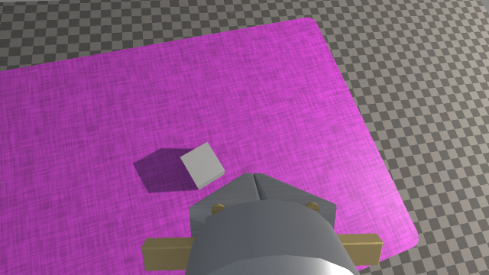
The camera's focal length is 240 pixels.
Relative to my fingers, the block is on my left.
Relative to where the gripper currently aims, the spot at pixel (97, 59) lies seven inches left and three inches up.
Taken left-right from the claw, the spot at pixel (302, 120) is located three inches right.
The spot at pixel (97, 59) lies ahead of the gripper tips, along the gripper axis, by seven inches.
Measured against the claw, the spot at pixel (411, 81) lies right.
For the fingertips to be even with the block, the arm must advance three inches.
